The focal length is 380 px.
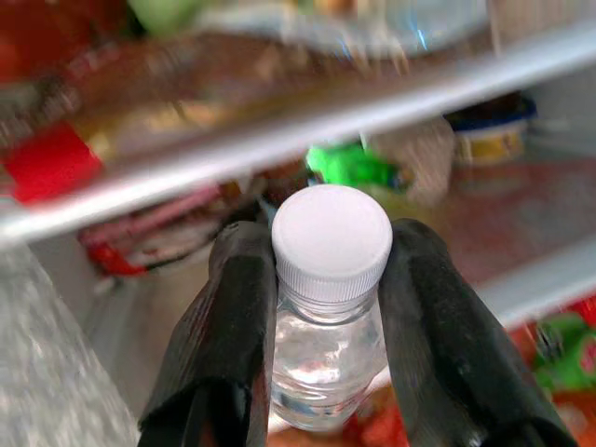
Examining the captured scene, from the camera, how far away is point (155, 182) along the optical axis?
0.14 meters

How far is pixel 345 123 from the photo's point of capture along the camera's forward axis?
151mm

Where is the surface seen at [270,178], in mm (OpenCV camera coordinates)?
(-35, -49, 426)

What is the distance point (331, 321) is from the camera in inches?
3.85

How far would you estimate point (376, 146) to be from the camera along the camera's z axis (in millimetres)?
439

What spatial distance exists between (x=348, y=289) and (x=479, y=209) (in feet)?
1.11

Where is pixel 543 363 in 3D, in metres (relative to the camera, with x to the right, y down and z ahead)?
(0.202, 0.119, 0.313)

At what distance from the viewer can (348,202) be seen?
91mm

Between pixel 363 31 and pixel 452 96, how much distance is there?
57 millimetres

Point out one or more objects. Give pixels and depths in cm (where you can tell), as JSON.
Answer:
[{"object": "white ribbed cap", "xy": [331, 238], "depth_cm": 8.6}, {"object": "small clear water bottle", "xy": [328, 368]}]

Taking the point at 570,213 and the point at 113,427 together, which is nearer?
the point at 113,427

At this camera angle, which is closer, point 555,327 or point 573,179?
point 555,327

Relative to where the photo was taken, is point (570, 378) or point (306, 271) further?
point (570, 378)

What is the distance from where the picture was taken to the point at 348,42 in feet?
0.40

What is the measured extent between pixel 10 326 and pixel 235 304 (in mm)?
103

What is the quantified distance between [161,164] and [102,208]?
28 millimetres

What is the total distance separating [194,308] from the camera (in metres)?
0.07

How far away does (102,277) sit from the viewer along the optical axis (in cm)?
38.9
